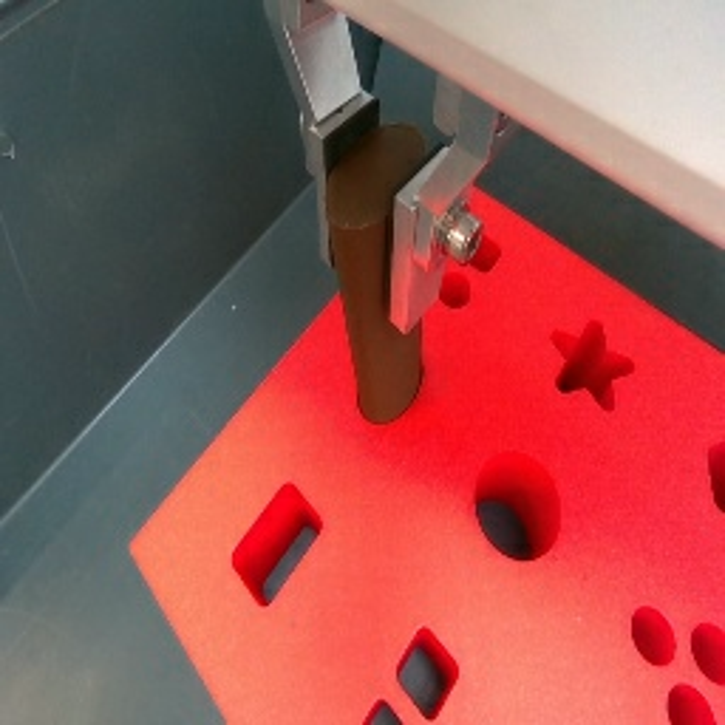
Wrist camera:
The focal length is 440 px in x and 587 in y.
Q1. depth from camera for the surface at (202, 562)
Report lengths in cm.
A1. ~18.2 cm

Q2. which is deeper the surface at (43, 185) or the surface at (409, 97)
A2. The surface at (409, 97)

Q3. The surface at (579, 287) closer than 10 cm to the lens?
A3. No

Q4. Work out which of the surface at (117, 372) and the surface at (355, 361) is closer to the camera.
A4. The surface at (355, 361)

Q5. How far away does the surface at (202, 24) sit from the point where this was shot? Report lengths in cm.
A5. ~24.8 cm

Q6. Not the pixel distance, the real one: how far is the surface at (43, 185) from the surface at (579, 287)? Report lengths in cm.
A6. ~27.2 cm

